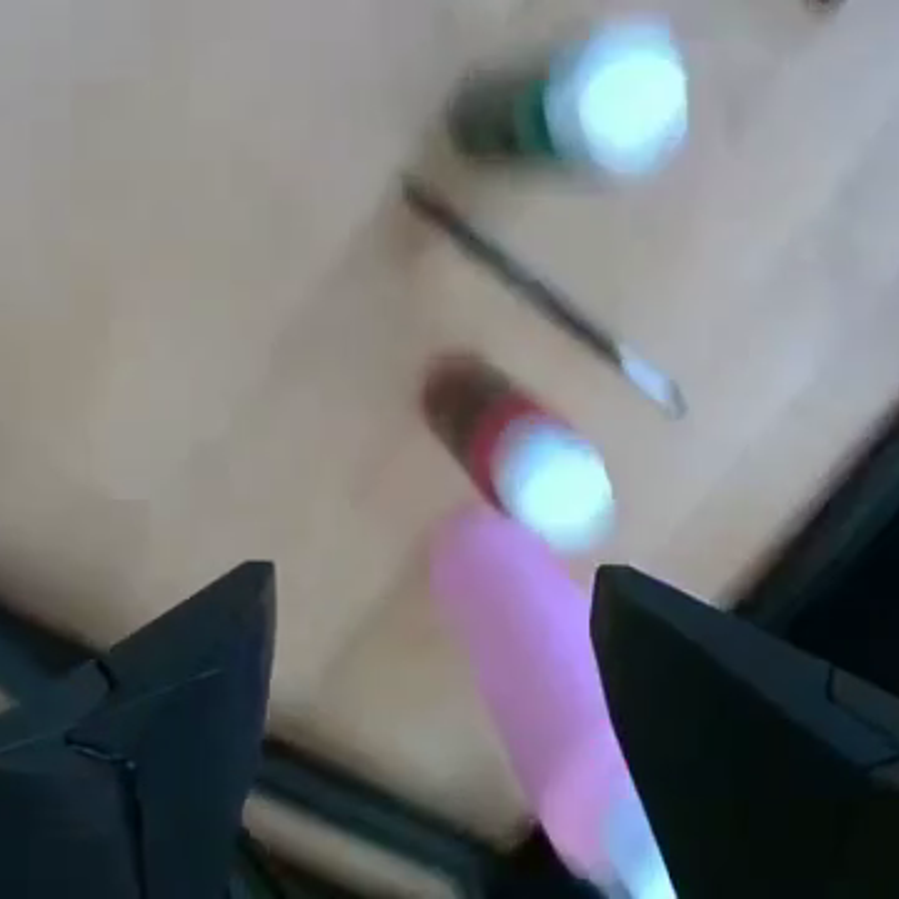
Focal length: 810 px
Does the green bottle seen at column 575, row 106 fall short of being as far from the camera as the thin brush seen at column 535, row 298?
yes
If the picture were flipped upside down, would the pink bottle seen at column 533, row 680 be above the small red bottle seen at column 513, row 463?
yes
